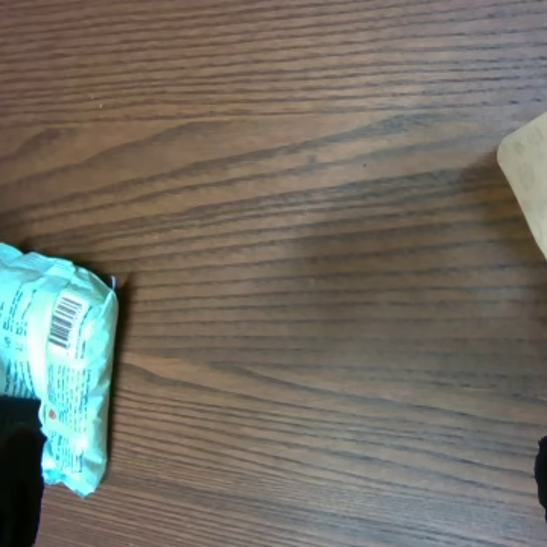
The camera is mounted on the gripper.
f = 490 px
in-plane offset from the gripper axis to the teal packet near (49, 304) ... Left: 13 cm, down: 5 cm.
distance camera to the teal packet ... 24 cm.
